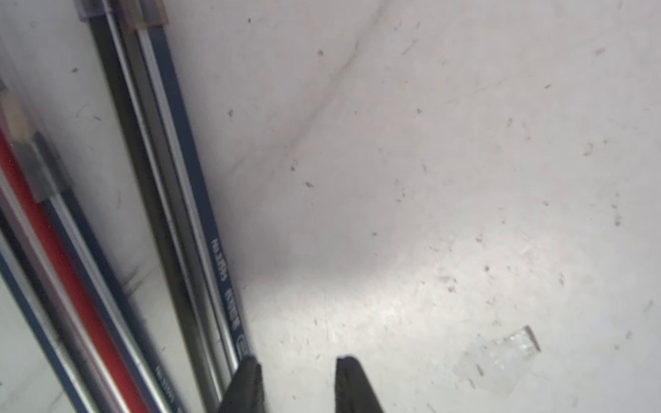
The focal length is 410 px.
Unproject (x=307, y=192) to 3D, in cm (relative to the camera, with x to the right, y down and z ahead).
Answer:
(-0.7, -0.4, 11.5)

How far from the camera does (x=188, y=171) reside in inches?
4.33

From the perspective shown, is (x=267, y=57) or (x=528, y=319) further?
(x=528, y=319)

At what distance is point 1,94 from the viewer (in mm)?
99

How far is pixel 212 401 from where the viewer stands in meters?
0.13

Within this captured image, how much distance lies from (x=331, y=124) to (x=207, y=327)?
0.07 m

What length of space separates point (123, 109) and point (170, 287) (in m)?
0.05

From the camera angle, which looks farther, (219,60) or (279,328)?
(279,328)

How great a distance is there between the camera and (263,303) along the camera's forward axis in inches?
4.91

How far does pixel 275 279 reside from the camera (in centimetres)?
12.3

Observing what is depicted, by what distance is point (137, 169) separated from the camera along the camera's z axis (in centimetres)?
10.9

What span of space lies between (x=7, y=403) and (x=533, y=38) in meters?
0.18

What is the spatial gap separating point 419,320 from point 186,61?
0.10 m

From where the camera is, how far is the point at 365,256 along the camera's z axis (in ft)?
0.40

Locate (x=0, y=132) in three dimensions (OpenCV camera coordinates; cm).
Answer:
(-8.6, -1.8, 10.2)

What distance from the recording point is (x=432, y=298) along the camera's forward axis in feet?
0.42

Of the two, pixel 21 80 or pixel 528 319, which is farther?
pixel 528 319

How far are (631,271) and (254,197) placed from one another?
0.11 m

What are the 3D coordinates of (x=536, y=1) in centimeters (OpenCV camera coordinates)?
(5.2, -4.9, 10.3)

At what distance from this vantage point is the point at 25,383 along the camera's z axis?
13.0 centimetres

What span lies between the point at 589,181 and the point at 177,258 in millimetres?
116
